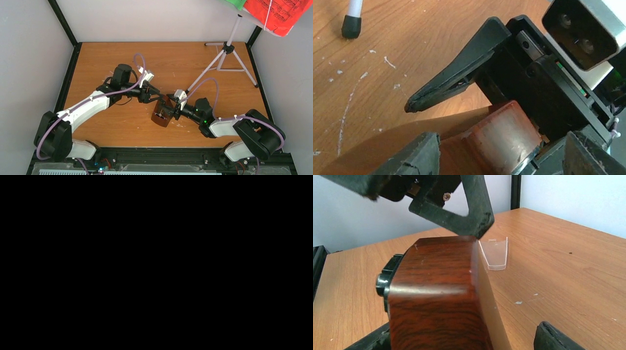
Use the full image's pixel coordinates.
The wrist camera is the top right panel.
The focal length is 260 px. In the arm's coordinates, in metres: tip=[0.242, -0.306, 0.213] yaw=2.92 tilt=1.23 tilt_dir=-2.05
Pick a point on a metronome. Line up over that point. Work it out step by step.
Metronome: at (503, 137)
Where the gripper would land: (484, 157)
Gap right in the picture ≈ 0.008 m
Gap up in the picture ≈ 0.009 m
Picture right, in the arm's axes = (cos(yaw), sin(yaw)) = (cos(2.92), sin(2.92)) = (-0.976, 0.220)
Picture up, in the arm's axes = (-sin(yaw), cos(yaw)) = (-0.220, -0.976)
Move = gap right × picture right + gap up × picture up = 0.008 × (-0.976, 0.220) + 0.009 × (-0.220, -0.976) = (-0.010, -0.007) m
Target = tip + move = (0.242, -0.306) + (-0.010, -0.007) = (0.232, -0.313) m
Distance to move = √((-0.010)² + (-0.007)²) = 0.012 m
Already lined up (within 0.02 m)? 0.012 < 0.02, so yes
